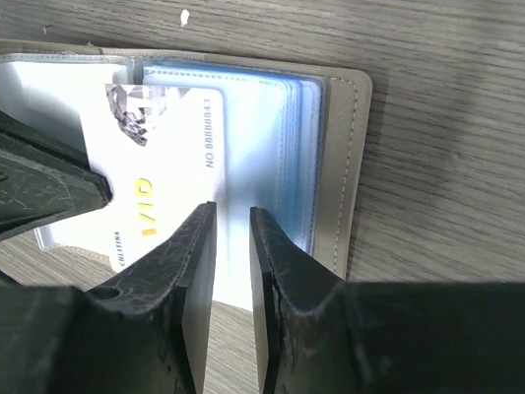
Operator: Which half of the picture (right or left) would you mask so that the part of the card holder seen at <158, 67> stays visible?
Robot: right
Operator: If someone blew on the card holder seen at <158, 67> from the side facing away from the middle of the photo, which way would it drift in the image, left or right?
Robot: right
